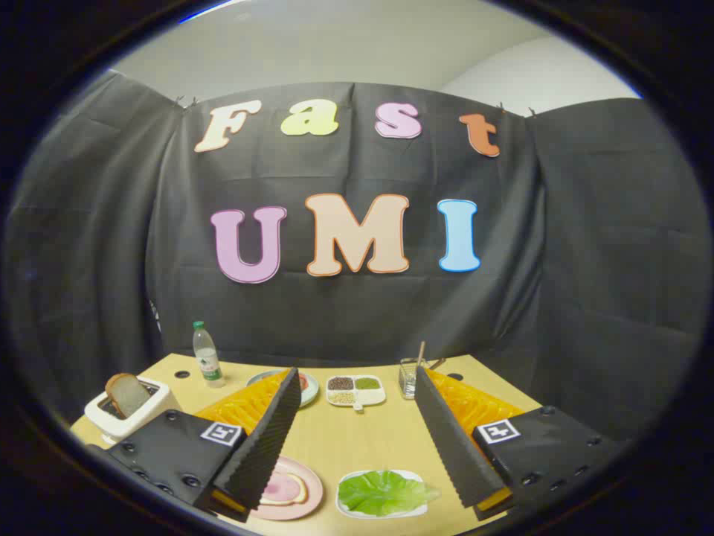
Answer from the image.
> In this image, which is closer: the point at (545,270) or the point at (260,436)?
the point at (260,436)
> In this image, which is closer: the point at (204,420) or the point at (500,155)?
the point at (204,420)
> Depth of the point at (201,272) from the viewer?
81.9 cm
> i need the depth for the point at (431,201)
83.4 cm
